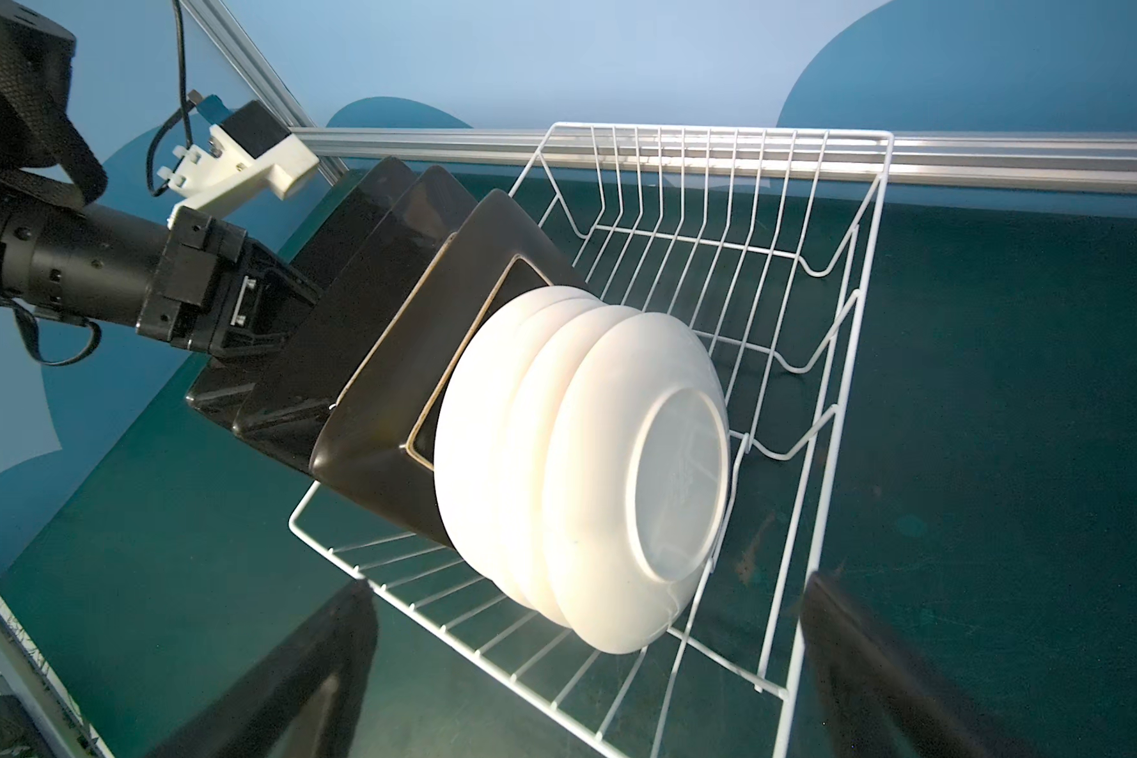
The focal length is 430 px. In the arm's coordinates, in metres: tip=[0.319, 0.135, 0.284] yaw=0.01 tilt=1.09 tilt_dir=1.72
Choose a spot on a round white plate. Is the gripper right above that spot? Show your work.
Round white plate: at (636, 462)
Where the gripper would land: (659, 639)
Gap right in the image ≈ 0.004 m
Gap up in the image ≈ 0.073 m
Image right, in the arm's axes = (cos(yaw), sin(yaw)) = (cos(0.01), sin(0.01)) = (1.000, 0.010)
Image up, in the arm's axes = (-sin(yaw), cos(yaw)) = (-0.010, 1.000)
Move = gap right · image right + gap up · image up = 0.004 · (1.000, 0.010) + 0.073 · (-0.010, 1.000) = (0.003, 0.073) m
New position = tip + move = (0.319, 0.135) + (0.003, 0.073) = (0.322, 0.208) m
Length of the move = √(0.003² + 0.073²) = 0.073 m
Lined up (within 0.02 m)? 0.073 ≥ 0.02, so no
